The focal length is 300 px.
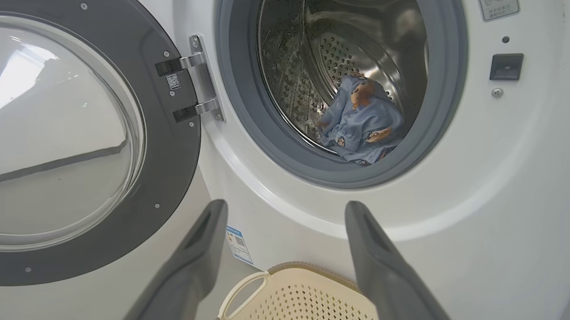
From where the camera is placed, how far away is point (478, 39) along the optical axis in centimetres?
26.4

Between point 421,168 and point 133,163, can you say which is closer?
point 421,168

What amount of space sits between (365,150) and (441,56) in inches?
7.05

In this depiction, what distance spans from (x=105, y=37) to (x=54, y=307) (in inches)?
27.61

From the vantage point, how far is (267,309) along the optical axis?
525 millimetres

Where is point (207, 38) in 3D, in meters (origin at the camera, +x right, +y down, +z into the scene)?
(-0.119, -0.185, 0.466)

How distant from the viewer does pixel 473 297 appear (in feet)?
1.172

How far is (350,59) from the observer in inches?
28.61

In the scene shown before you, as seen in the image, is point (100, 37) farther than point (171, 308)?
Yes

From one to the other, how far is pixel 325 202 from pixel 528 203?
10.07 inches

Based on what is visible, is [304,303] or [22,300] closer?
[304,303]

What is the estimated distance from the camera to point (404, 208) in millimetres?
384

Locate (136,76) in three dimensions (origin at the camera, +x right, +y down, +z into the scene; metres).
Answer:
(-0.215, -0.120, 0.431)

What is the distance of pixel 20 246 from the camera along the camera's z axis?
40.1 cm

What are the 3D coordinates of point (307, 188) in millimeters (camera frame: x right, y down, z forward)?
(34, 46, 482)

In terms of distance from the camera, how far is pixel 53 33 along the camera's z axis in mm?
364

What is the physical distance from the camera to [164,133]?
1.541 feet

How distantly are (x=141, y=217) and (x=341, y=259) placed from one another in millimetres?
338

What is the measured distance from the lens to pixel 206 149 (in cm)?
57.8

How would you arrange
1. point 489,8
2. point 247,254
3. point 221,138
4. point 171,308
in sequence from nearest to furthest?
point 171,308 → point 489,8 → point 221,138 → point 247,254

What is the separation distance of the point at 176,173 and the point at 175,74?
15.7 centimetres

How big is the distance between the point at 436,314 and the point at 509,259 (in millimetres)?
329

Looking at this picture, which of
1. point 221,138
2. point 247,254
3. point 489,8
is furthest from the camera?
point 247,254
